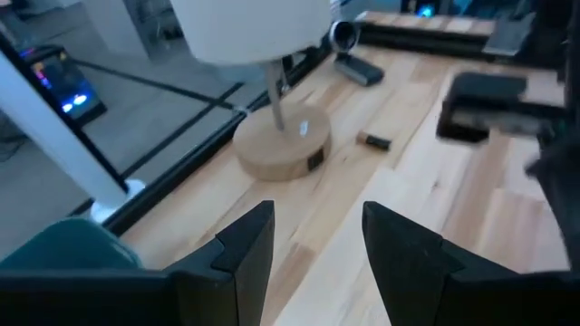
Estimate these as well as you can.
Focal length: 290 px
**Could you tell me the side and height adjustment to line the gripper up with the teal bin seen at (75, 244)?
a: left by 23cm / up by 12cm
b: right by 23cm / up by 12cm
c: left by 23cm / down by 12cm
d: right by 23cm / down by 12cm**
c

**what's the forward distance to the teal bin from the fingertips along the gripper's axis
a: 6cm
b: 9cm
c: 15cm
d: 26cm**
c

